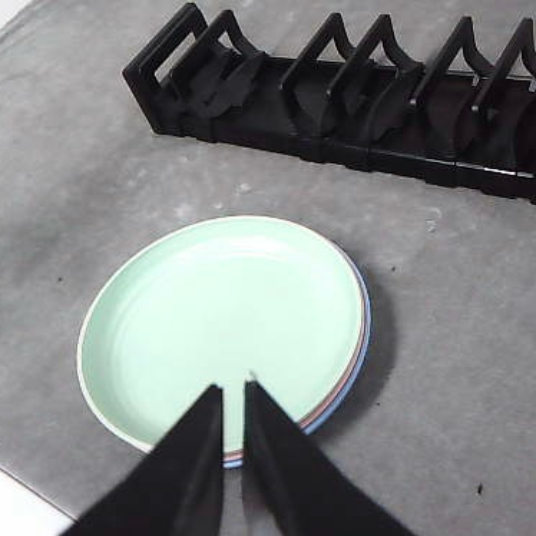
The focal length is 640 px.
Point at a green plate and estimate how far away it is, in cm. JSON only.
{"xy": [230, 301], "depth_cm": 49.0}
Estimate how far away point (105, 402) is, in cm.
44.8
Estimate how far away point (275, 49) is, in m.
0.708
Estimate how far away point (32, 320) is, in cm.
56.8
